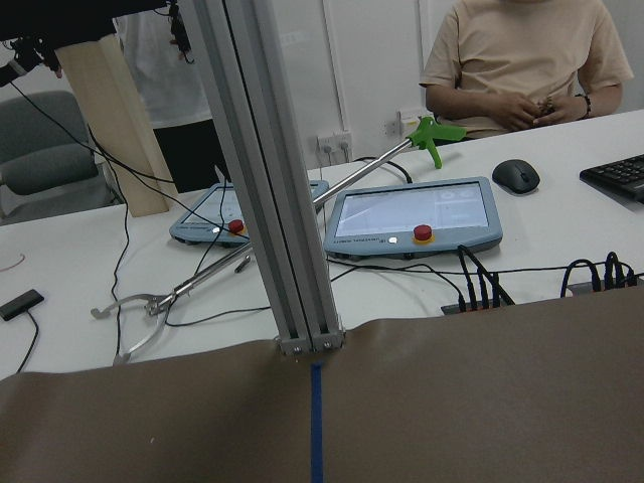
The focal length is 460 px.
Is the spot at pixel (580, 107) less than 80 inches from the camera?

yes

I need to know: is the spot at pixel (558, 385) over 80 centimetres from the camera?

no

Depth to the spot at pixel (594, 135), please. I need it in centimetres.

104.5 centimetres

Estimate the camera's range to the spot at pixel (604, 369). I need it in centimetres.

42.3 centimetres

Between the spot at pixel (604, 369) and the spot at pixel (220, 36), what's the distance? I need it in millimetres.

431 millimetres

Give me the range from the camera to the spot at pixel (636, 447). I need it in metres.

0.361 metres

